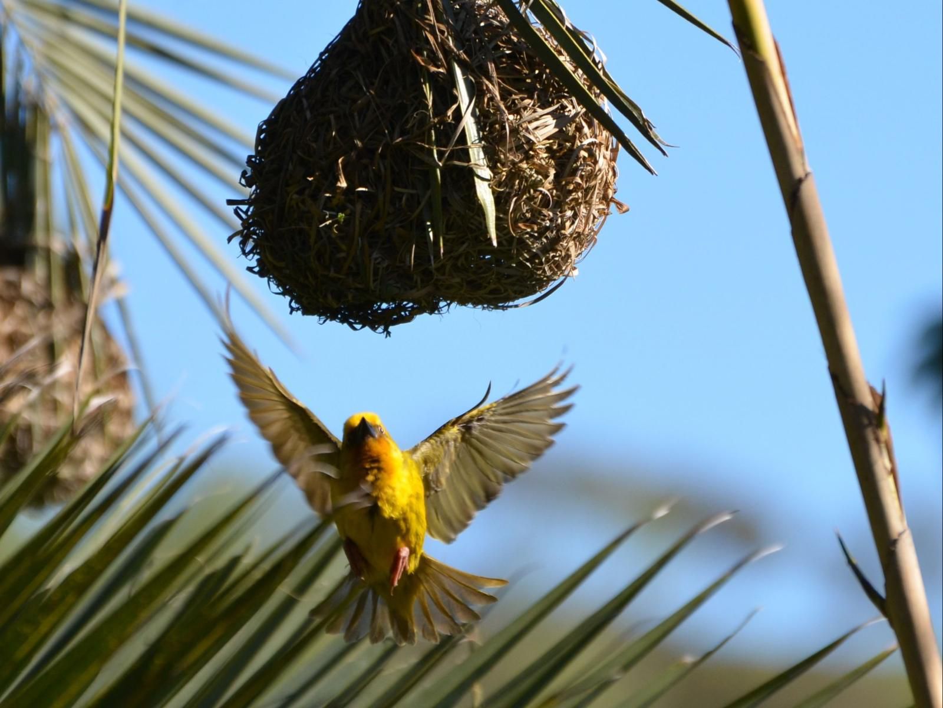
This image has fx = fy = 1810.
[INFO] the yellow weaver bird at pixel [400, 495] width (real): 195 mm
[INFO] the yellow weaver bird at pixel [400, 495] range from camera: 1022 mm
